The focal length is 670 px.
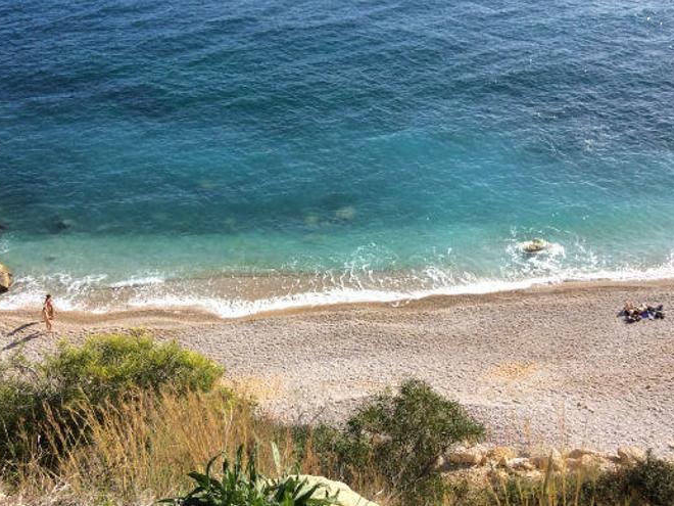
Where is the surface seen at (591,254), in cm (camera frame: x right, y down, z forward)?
(1463, 6, 3853)

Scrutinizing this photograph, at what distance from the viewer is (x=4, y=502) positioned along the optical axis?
9.67 metres

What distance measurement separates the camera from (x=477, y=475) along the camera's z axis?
2086 cm

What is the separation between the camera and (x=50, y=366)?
19.1m

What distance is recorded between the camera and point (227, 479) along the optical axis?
855cm

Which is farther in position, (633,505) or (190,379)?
(190,379)

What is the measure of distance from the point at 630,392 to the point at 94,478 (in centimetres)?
2439

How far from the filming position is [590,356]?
30924mm

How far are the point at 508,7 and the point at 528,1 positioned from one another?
8.94 ft

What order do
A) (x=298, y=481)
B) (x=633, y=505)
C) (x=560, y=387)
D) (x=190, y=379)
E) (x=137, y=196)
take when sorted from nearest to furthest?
(x=298, y=481), (x=633, y=505), (x=190, y=379), (x=560, y=387), (x=137, y=196)

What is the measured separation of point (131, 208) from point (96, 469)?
1312 inches

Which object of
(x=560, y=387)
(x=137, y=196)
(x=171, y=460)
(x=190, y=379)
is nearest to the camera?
(x=171, y=460)

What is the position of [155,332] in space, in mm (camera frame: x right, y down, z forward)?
(-8918, 3920, 33253)

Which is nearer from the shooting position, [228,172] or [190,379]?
[190,379]

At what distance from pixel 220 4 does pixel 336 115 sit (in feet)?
75.5

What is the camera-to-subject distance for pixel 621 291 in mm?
35529

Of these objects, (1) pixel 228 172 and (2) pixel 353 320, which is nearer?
(2) pixel 353 320

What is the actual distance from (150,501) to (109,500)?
56cm

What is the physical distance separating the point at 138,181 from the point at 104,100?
11.5 m

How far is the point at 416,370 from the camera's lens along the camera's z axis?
30.2 meters

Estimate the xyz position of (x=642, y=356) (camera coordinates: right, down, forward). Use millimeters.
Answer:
(14019, 4727, 30727)

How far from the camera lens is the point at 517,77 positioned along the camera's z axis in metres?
53.1

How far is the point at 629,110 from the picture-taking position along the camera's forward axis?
1944 inches
